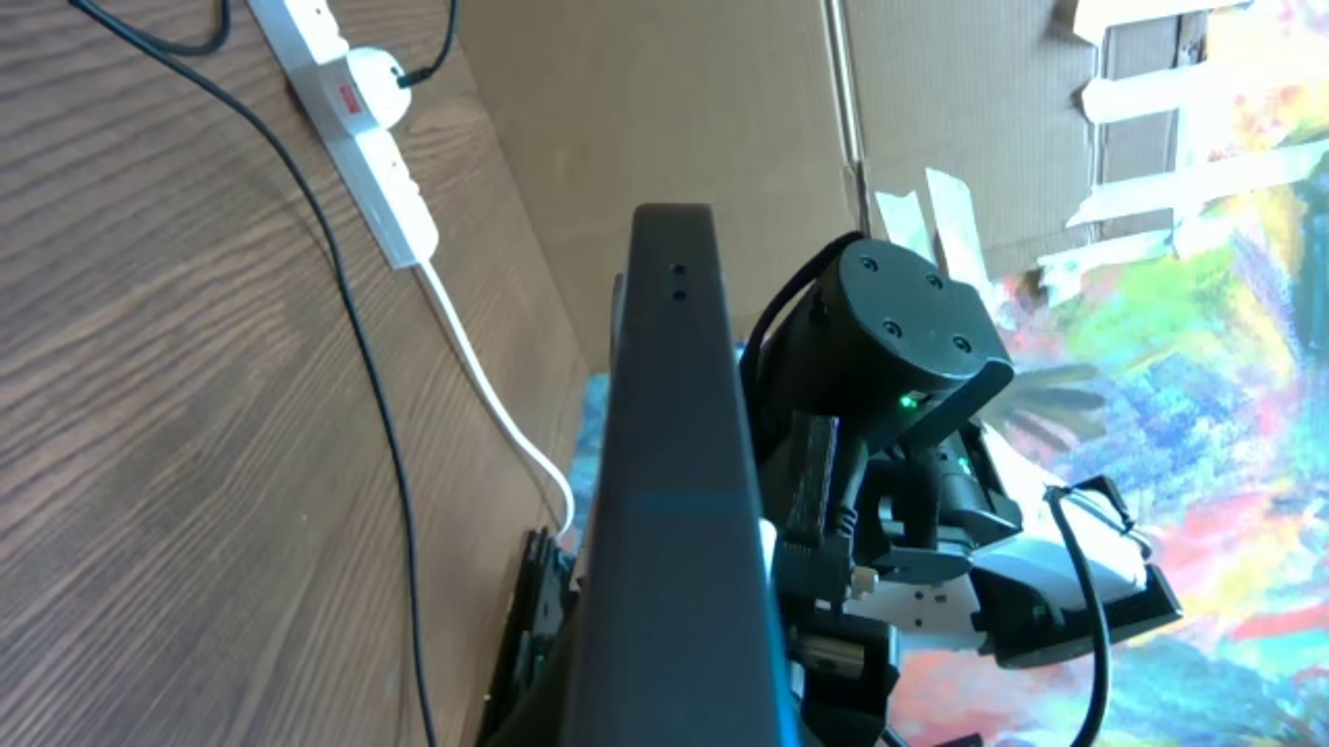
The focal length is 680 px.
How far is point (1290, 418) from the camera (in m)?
1.10
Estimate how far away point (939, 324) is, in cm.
21.0
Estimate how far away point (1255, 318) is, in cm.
100.6
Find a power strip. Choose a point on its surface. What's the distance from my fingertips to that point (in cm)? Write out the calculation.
Where the fingertips would meet: at (659, 613), depth ≈ 9.5 cm
Power strip: at (343, 79), depth ≈ 43.4 cm
Forward = object depth − fingertip depth = 43.4 − 9.5 = 33.9 cm
Right of the fingertips ≈ -20.8 cm
Down from the fingertips ≈ -22.5 cm
Total distance = √(forward² + right² + down²) = √(33.9² + (-20.8)² + (-22.5)²) = 45.7 cm
